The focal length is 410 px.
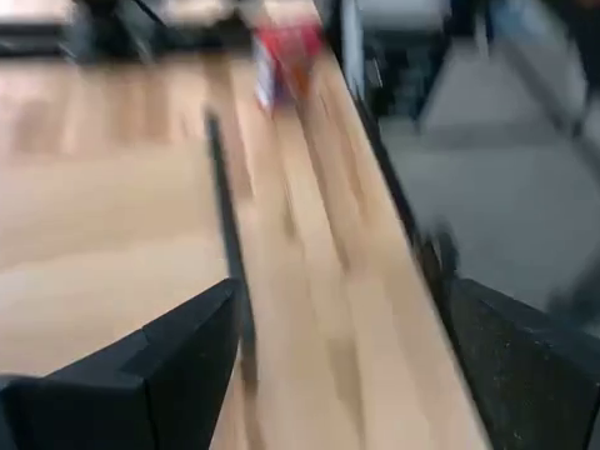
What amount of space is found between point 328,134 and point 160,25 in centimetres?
32.9

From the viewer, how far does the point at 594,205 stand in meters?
1.724

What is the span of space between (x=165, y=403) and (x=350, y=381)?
1.261 ft

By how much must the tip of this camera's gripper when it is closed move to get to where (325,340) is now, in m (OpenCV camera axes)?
(0.013, 0.105, 0.327)

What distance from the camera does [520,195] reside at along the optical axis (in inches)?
67.77

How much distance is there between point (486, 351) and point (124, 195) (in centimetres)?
31.2

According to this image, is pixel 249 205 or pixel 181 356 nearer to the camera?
pixel 181 356

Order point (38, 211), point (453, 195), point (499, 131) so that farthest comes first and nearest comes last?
point (499, 131)
point (453, 195)
point (38, 211)

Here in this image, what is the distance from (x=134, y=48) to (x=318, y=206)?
39.4 cm

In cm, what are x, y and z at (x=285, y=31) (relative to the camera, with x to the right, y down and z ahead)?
(-1.9, -25.4, 53.4)

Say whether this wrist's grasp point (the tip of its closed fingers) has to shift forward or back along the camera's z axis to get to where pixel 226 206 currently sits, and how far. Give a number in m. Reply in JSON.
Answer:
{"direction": "forward", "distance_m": 0.232}

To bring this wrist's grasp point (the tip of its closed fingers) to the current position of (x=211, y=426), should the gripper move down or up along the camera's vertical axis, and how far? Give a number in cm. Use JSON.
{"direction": "down", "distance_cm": 2.2}

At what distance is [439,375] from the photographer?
425 millimetres

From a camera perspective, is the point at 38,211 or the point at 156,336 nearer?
the point at 156,336

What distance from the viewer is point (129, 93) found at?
0.613 metres

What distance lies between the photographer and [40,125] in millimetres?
562

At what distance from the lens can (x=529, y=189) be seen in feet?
5.739

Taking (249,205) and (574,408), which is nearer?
(574,408)

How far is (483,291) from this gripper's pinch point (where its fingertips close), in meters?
0.033

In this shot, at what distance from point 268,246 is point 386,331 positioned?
0.560ft

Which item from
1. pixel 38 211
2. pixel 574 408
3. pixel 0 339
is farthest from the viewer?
pixel 38 211

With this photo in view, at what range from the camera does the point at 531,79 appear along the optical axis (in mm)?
2181

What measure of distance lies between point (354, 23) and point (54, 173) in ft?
1.654

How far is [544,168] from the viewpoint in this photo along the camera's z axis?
1.824 metres

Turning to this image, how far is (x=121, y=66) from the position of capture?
64.5 centimetres

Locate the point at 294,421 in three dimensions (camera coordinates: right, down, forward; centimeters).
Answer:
(-0.5, 19.1, 39.0)

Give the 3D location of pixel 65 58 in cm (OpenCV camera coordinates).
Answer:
(-36.4, -25.9, 64.1)
